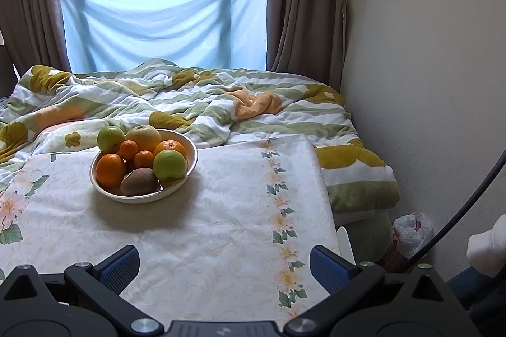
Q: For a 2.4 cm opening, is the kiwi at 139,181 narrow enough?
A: No
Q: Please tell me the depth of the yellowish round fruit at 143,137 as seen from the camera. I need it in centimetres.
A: ~46.1 cm
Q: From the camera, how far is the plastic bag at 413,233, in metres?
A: ~0.654 m
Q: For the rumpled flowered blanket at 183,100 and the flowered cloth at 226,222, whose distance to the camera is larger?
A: The rumpled flowered blanket
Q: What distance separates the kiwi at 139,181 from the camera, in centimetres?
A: ~40.1 cm
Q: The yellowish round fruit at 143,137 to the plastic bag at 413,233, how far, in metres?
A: ~0.781 m
